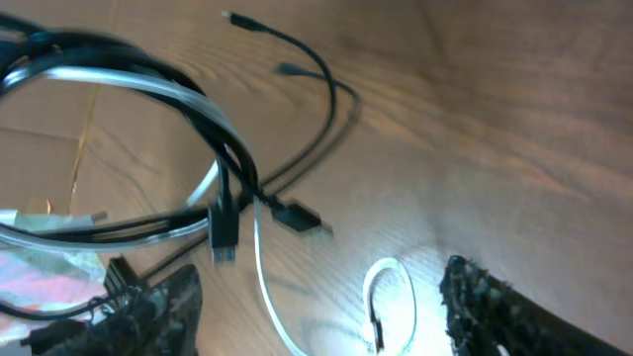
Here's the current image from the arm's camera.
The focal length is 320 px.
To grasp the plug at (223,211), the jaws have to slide left.
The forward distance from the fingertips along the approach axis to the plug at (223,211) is 7.7 cm.
